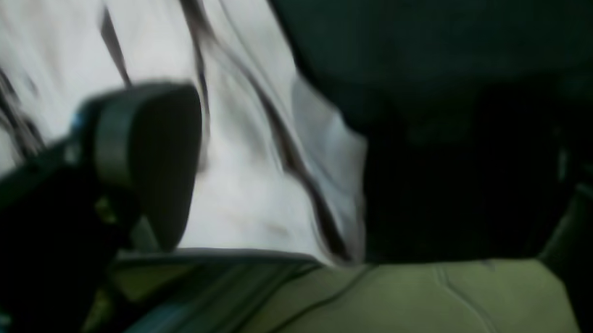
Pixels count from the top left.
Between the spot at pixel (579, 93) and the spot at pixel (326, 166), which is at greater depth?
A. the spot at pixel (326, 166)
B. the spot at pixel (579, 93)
A. the spot at pixel (326, 166)
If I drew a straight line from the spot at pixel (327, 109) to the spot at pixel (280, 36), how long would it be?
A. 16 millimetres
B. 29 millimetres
B. 29 millimetres
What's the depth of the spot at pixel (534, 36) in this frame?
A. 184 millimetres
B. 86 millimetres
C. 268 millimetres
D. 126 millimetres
B. 86 millimetres
